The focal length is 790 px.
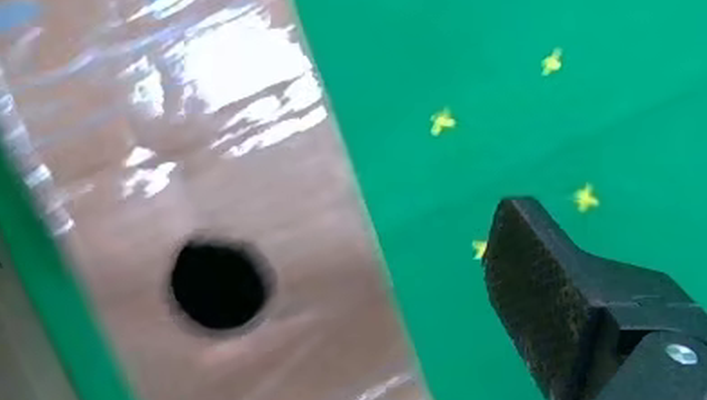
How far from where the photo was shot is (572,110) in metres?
0.453

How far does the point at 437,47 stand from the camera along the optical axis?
1.341ft

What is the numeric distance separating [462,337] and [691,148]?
0.559 feet

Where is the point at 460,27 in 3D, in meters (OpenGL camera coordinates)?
(0.052, 0.087, -0.410)

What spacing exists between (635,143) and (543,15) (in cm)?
10.1

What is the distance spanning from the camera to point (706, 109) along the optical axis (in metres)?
0.487

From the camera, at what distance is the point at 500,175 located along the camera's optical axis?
45.1 cm

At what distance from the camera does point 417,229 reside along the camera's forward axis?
1.449 feet

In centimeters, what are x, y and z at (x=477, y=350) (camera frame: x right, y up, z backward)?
(7.0, -8.9, -48.7)

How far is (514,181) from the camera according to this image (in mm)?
456

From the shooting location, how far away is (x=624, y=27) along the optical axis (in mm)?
448

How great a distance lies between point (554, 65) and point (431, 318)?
15.4 cm

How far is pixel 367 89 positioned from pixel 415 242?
0.094 metres

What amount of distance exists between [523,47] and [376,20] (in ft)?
0.280

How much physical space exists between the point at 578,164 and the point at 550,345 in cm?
34.0

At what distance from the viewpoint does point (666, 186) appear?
49.7 centimetres

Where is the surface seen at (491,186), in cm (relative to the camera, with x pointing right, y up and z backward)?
(7.2, 0.8, -45.1)

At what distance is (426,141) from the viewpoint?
1.394 feet
